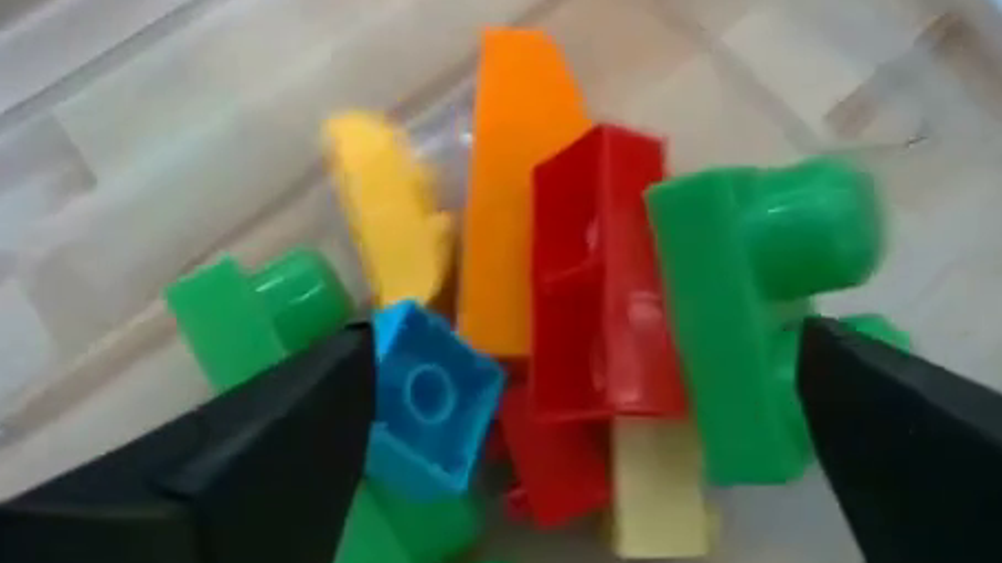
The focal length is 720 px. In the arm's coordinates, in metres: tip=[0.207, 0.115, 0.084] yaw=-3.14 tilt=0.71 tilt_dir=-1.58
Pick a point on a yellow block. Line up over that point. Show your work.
Yellow block: pixel (400, 226)
Spot straight below the gripper: (573, 392)
Offset right in the image ~ -0.042 m
Offset up in the image ~ 0.044 m
Image right, in the arm's axes = (cos(yaw), sin(yaw)) = (cos(-3.14), sin(-3.14)) = (-1.000, -0.002)
Image up, in the arm's axes = (-sin(yaw), cos(yaw)) = (0.002, -1.000)
Move = offset right * image right + offset up * image up = -0.042 * (-1.000, -0.002) + 0.044 * (0.002, -1.000) = (0.042, -0.044) m
New position = tip + move = (0.207, 0.115) + (0.042, -0.044) = (0.249, 0.071) m
Distance to move = sqrt(0.042**2 + (-0.044)**2) = 0.061 m
Lined up before the move (within 0.02 m)? 0.061 >= 0.02, so no
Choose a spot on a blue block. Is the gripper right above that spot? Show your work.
Blue block: pixel (440, 380)
Spot straight below the gripper: (573, 392)
Offset right in the image ~ -0.029 m
Offset up in the image ~ 0.003 m
Image right, in the arm's axes = (cos(yaw), sin(yaw)) = (cos(-3.14), sin(-3.14)) = (-1.000, -0.002)
Image up, in the arm's axes = (-sin(yaw), cos(yaw)) = (0.002, -1.000)
Move = offset right * image right + offset up * image up = -0.029 * (-1.000, -0.002) + 0.003 * (0.002, -1.000) = (0.029, -0.003) m
New position = tip + move = (0.207, 0.115) + (0.029, -0.003) = (0.236, 0.112) m
Distance to move = sqrt(0.029**2 + (-0.003)**2) = 0.029 m
Lined up (within 0.02 m)? 0.029 >= 0.02, so no
